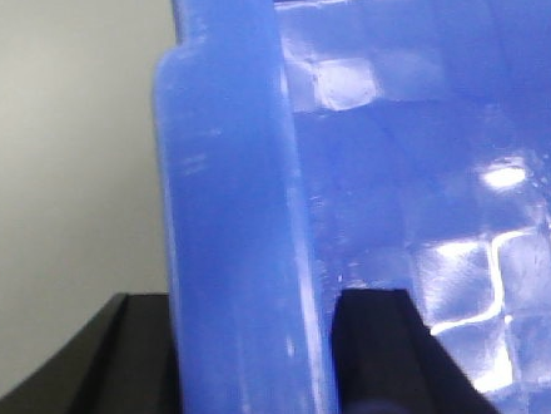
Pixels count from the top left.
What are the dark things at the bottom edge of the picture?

Black gripper fingers

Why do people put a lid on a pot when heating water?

The lid keeps heat in, so the water boils sooner.

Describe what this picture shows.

A close-up of a glossy blue object with a rounded edge and a grid-like pattern, in front of a plain greyish-beige background, with dark gripper fingers at the bottom.

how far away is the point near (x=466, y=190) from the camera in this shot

about 10.5 inches

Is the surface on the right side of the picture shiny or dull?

It is shiny, with bright reflections on it.

